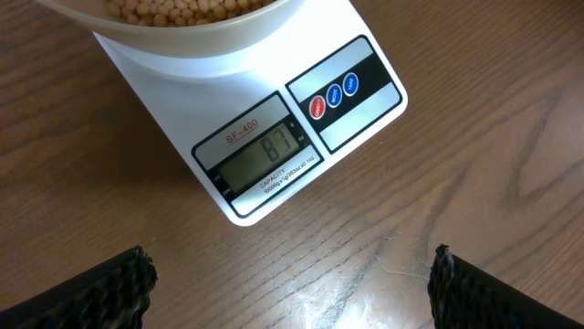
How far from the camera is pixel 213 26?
0.337 ft

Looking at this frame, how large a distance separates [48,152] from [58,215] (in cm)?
4.1

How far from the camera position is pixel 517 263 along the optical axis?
23.2cm

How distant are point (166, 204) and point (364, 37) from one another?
0.177 meters

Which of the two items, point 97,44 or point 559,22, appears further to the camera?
point 559,22

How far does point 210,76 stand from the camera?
185 mm

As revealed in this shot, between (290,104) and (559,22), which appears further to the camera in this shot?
(559,22)

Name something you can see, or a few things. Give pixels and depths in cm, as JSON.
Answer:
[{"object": "scale", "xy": [365, 110], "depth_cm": 20.9}]

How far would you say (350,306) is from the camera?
21.0 cm

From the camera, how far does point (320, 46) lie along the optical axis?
20.1 centimetres

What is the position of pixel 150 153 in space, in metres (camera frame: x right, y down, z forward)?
(-0.096, -0.008, 0.197)

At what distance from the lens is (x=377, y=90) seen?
21.0cm

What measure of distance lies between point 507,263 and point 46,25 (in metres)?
0.376

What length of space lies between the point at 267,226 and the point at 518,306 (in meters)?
0.157

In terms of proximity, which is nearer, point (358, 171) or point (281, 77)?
point (281, 77)

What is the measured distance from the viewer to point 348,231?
21.4 cm

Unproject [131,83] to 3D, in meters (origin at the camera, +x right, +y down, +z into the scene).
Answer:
(-0.099, -0.050, 0.179)

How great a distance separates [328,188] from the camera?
0.214 m
